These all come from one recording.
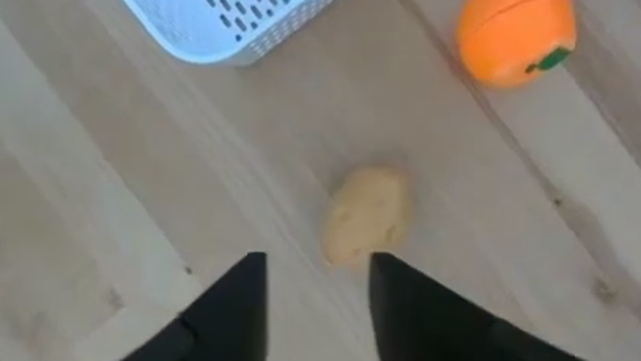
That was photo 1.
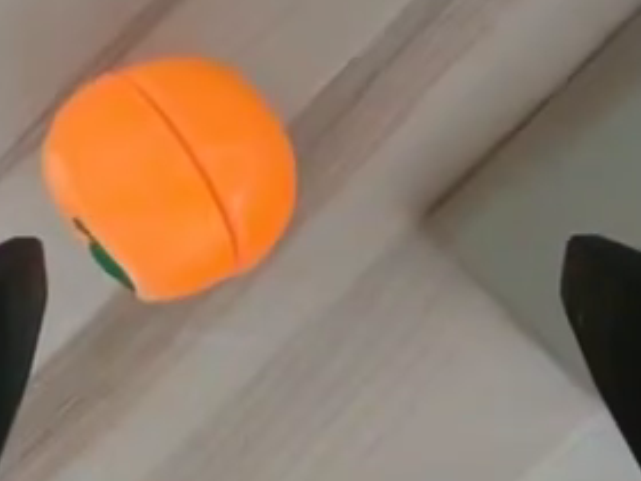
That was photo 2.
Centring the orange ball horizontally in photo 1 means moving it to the left.
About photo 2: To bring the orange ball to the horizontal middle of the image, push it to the right.
